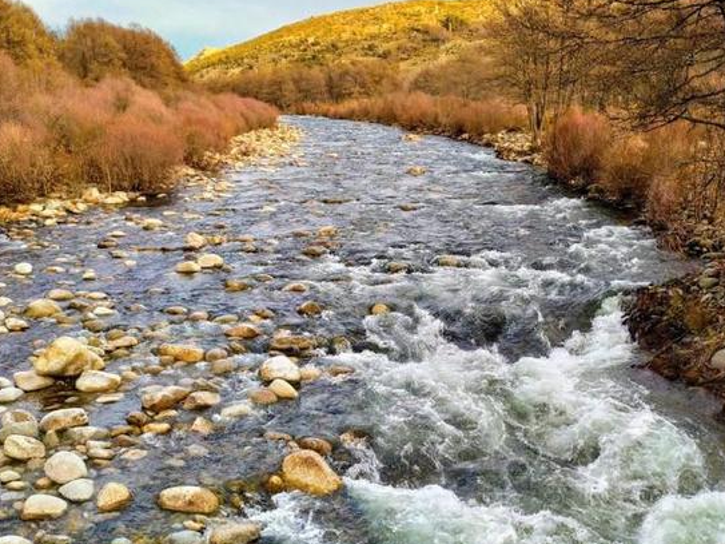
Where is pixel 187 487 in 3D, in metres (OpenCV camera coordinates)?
(-1.20, 1.49, 4.58)

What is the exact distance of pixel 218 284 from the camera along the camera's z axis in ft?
29.2

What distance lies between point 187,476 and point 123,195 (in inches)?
422

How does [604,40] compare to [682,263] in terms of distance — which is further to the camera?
[682,263]

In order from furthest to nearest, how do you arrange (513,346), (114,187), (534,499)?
1. (114,187)
2. (513,346)
3. (534,499)

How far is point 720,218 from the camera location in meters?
9.68

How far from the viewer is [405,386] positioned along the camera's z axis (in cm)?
619

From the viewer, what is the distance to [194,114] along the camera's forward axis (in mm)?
21749

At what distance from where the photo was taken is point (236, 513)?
14.5ft

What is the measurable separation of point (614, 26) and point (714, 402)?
3.95 m

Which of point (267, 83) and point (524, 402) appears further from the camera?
point (267, 83)

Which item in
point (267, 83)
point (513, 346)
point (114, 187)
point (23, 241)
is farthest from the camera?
point (267, 83)

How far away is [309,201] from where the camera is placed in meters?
14.5

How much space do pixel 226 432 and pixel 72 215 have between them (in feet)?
28.7

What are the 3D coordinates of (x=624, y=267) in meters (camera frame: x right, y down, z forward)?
(3.78, -0.06, 9.07)

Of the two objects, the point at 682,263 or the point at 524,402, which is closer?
the point at 524,402

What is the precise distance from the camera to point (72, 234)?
1129 cm

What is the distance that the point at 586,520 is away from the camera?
169 inches

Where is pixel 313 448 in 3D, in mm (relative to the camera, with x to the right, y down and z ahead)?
(-384, 1393, 5155)

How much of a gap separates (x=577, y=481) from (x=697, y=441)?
3.96 feet

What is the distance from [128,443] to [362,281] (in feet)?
14.6

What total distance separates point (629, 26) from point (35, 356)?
275 inches

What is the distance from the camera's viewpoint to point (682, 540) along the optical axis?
13.1ft
